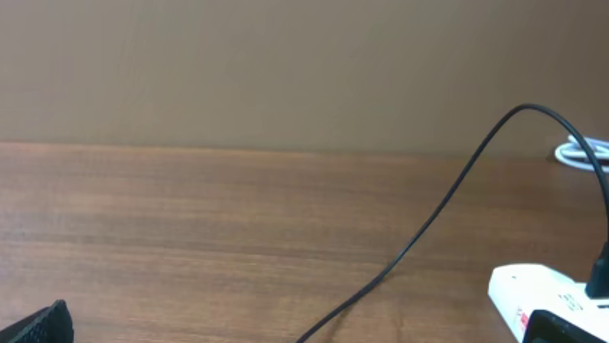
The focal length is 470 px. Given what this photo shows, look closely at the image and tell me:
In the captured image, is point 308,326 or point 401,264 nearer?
point 308,326

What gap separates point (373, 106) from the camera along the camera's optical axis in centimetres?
60.5

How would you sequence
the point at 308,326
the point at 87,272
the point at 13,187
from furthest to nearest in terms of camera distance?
the point at 13,187 > the point at 87,272 > the point at 308,326

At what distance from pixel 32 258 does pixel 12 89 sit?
0.317 meters

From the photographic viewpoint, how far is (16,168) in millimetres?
578

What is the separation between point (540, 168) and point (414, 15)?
0.250m

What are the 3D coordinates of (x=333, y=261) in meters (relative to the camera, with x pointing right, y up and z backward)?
(0.026, -0.079, -0.420)

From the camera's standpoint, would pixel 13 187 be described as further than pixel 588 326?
Yes

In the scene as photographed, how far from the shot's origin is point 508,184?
552 millimetres

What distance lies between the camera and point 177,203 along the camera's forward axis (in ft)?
1.660

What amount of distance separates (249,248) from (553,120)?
424 millimetres

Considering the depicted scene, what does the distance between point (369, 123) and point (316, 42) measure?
0.416 feet

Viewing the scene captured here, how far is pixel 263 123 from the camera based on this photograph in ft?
2.049

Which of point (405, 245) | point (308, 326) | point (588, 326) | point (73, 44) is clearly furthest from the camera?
point (73, 44)

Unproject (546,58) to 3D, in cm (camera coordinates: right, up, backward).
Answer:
(29.1, 13.6, -56.3)

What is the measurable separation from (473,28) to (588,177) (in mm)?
230

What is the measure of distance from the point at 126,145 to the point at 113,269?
28.5 cm

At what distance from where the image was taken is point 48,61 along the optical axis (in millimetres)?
602

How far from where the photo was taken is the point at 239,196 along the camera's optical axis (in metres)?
0.524

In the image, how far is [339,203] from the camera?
0.510 metres

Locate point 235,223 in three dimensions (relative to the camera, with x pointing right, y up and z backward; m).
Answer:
(-0.070, -0.052, -0.472)

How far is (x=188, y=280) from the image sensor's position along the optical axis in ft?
1.297

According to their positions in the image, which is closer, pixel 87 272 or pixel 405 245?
pixel 87 272
